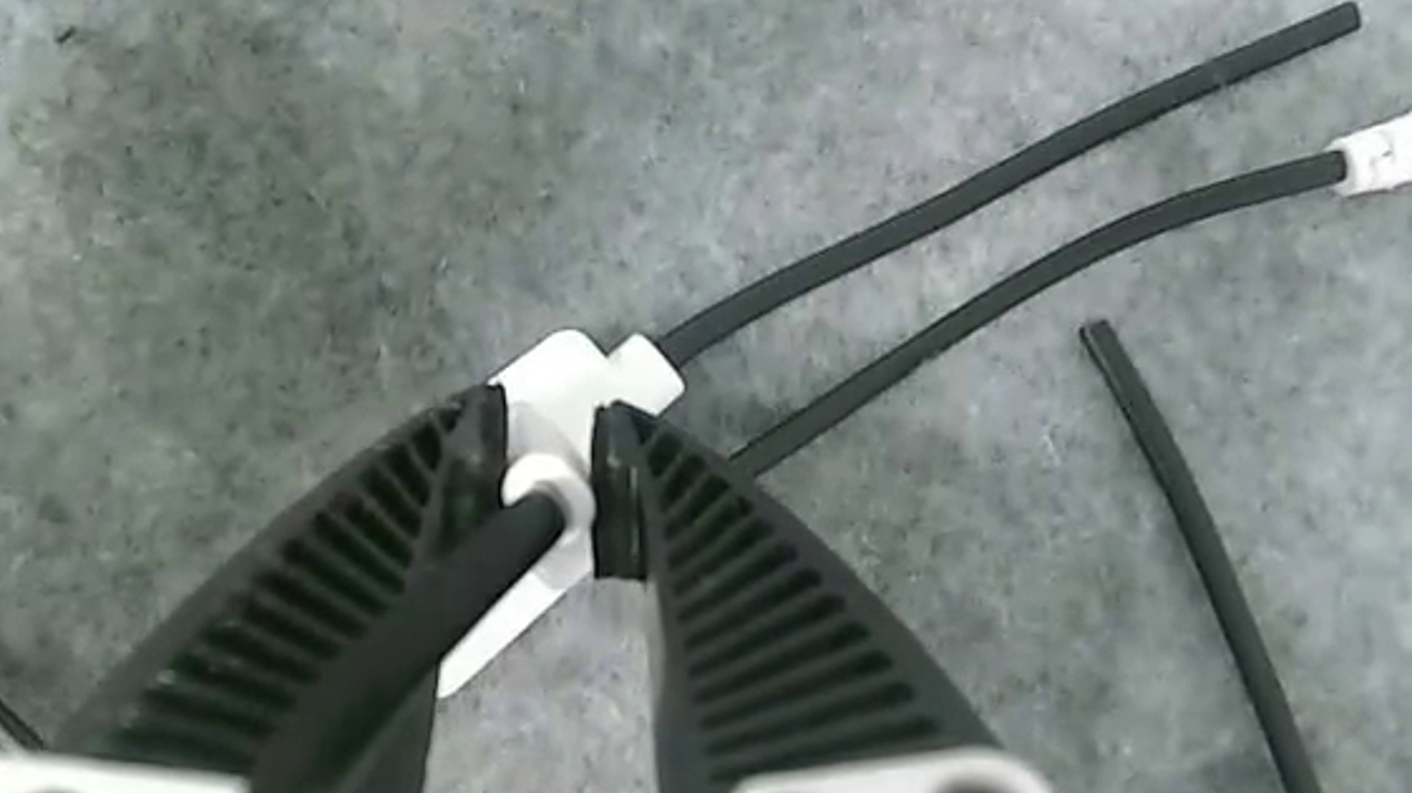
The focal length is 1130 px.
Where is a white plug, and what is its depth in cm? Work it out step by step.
Location: (1375, 152)
Endpoints: (1369, 127), (1377, 189)
Size in pixels = √((1377 - 1369)² + (189 - 127)²) = 63 px
True size ≈ 1.1 cm
Distance from the camera = focal length · true size / size in pixels = 1130 · 1.1 / 63 = 19.7 cm
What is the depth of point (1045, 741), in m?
0.180
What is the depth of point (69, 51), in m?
0.180
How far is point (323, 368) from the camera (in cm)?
17.8
